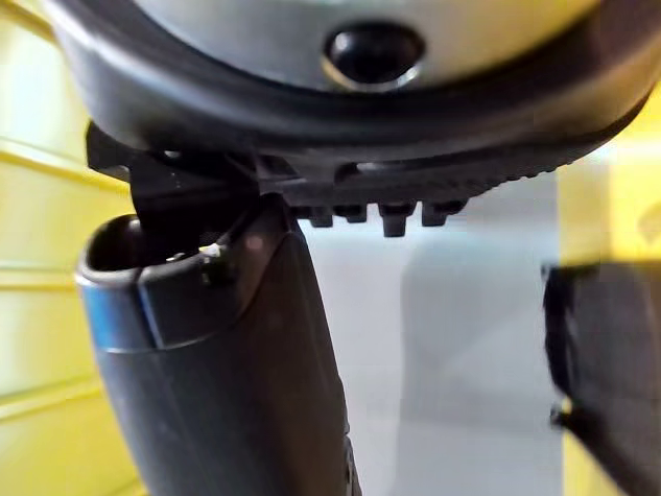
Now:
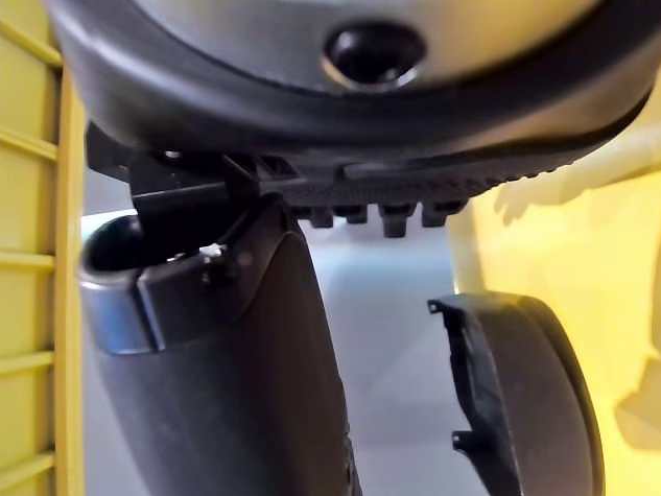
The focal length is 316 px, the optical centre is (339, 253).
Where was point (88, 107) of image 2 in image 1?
on the gripper
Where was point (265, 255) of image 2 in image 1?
on the gripper
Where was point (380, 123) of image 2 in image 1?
on the gripper
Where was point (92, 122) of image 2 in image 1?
on the gripper
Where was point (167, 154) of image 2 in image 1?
on the gripper
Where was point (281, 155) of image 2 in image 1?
on the gripper
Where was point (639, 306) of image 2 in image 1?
out of view
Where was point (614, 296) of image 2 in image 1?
out of view
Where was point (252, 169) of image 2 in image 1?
on the gripper
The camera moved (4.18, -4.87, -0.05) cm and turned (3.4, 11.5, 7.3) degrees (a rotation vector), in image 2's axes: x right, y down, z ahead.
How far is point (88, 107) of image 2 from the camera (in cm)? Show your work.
In image 1: it moves with the camera, so can't triangulate
Depth by eye ≈ 6.3 cm
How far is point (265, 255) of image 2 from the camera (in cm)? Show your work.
In image 1: it moves with the camera, so can't triangulate
Depth by eye ≈ 6.1 cm
